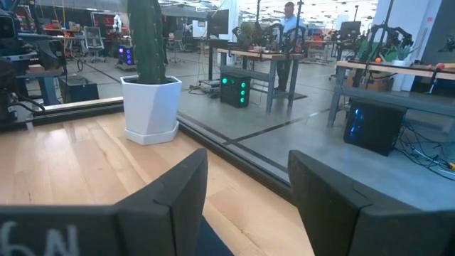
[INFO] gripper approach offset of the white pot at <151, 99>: 0.39 metres
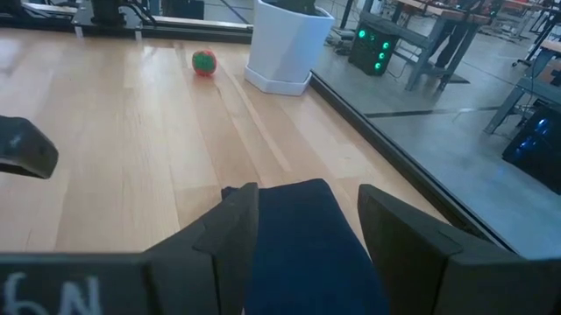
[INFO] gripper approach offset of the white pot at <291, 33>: 0.39 metres
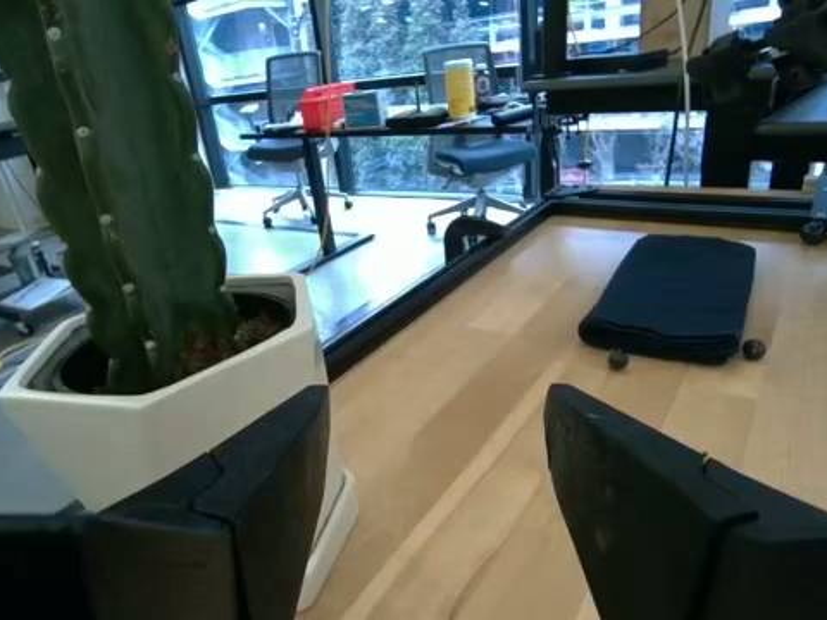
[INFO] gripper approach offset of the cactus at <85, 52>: 0.12 metres
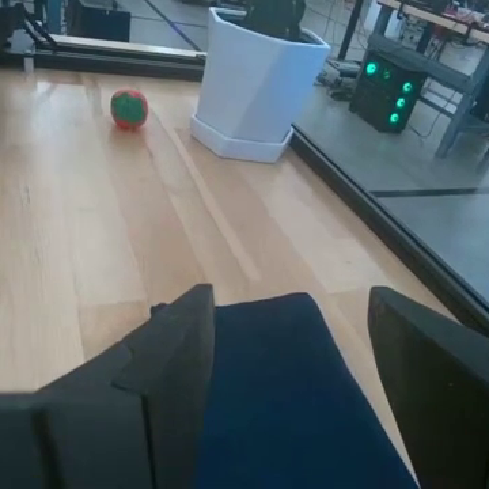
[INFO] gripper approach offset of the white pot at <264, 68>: 0.40 metres
